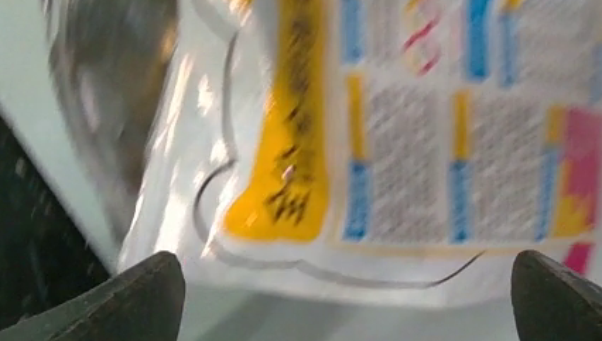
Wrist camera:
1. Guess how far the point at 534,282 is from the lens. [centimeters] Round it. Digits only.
13
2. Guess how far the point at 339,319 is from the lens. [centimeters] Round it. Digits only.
40
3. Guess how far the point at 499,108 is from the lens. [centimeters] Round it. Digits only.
30
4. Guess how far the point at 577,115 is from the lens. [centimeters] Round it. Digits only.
32
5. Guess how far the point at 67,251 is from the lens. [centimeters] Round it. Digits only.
35
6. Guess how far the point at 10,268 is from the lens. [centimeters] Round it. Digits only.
34
